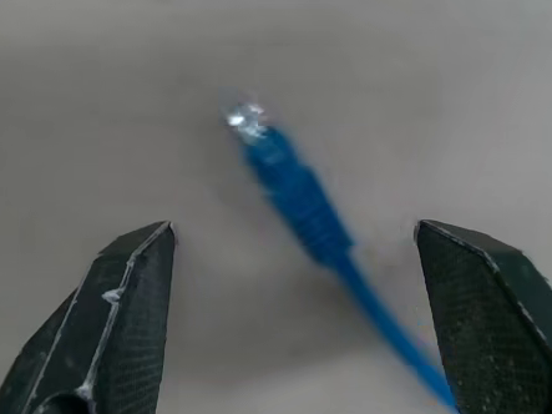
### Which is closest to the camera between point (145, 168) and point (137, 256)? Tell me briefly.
point (137, 256)

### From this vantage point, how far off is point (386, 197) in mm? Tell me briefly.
About 114 mm from the camera.

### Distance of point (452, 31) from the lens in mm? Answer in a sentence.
It's about 119 mm away.

